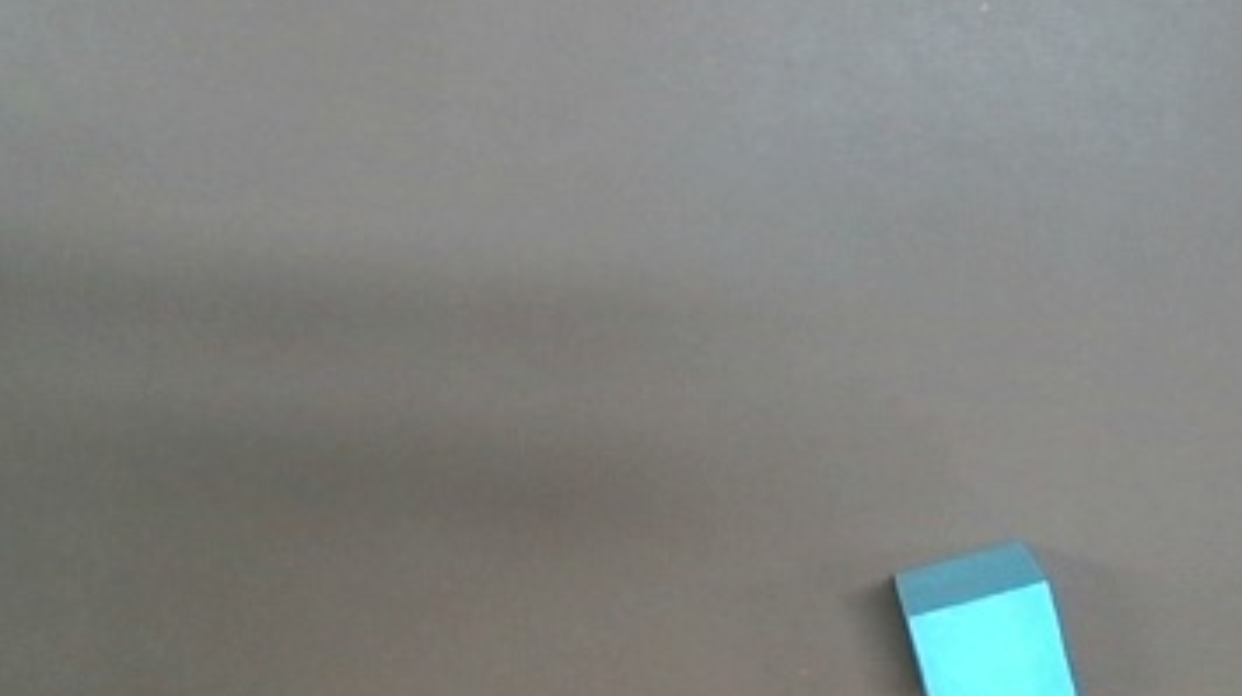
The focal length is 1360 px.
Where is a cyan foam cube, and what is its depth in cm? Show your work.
Pixel: (981, 613)
Endpoints: (917, 661), (1058, 622)
Size in the image = √((1058 - 917)² + (661 - 622)²) = 146 px
True size ≈ 6.2 cm
Distance = focal length · true size / size in the image = 1360 · 6.2 / 146 = 57.8 cm
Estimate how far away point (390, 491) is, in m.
0.623
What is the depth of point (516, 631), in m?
0.628
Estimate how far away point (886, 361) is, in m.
0.616
